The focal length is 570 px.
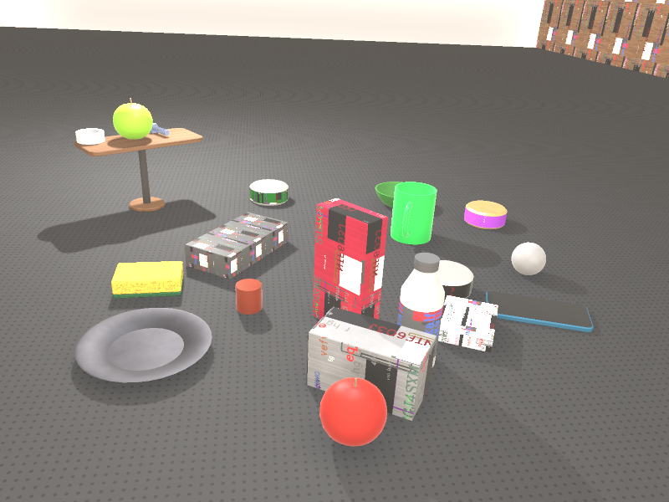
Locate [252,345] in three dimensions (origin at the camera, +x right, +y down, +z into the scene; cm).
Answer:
(-10.8, 12.6, 75.2)

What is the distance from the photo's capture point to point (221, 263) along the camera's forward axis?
911mm

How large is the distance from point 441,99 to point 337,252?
1972 mm

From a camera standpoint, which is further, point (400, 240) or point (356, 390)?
point (400, 240)

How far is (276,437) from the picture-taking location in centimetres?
60.2

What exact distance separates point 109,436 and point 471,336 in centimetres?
46.1

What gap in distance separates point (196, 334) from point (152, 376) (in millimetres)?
100

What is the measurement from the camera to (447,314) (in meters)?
0.80

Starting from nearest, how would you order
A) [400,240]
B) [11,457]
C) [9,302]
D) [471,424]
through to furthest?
[11,457], [471,424], [9,302], [400,240]

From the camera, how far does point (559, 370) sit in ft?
2.41

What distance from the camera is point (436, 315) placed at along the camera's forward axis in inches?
27.08

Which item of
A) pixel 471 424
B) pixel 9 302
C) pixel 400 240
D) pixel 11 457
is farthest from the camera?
pixel 400 240

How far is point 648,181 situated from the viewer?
5.023ft

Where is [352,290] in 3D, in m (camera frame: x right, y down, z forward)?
(0.024, 0.053, 0.752)

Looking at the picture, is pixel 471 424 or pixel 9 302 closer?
pixel 471 424

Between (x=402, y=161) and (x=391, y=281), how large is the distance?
2.373 ft

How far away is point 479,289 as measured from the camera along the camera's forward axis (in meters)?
0.92

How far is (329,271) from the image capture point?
77.3 centimetres

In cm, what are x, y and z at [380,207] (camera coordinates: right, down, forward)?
(10.1, -9.7, 125.1)

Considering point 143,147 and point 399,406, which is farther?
point 143,147

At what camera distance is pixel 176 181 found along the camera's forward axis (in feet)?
4.39

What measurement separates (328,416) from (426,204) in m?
0.56

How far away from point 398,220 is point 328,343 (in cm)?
47.3
